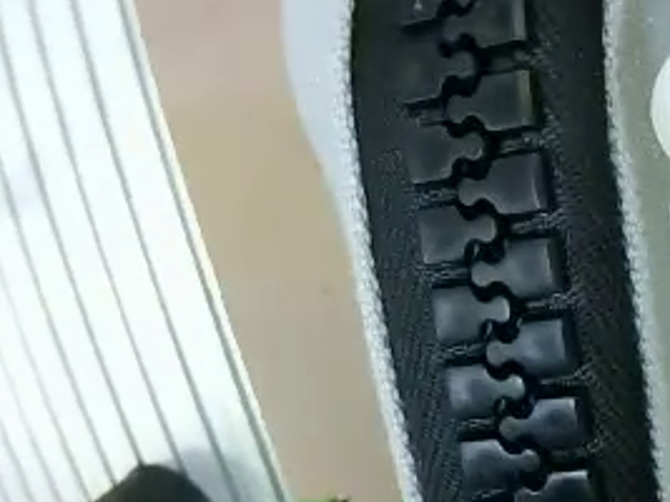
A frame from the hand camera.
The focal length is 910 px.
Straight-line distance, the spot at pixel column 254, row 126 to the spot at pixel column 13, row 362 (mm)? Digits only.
376

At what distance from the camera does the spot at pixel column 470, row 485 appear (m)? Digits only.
0.104

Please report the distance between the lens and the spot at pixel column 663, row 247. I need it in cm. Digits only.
11.3

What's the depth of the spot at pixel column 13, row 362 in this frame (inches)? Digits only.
20.8

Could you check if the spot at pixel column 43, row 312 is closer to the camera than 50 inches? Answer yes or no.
Yes.

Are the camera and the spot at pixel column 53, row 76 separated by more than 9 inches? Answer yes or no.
Yes.

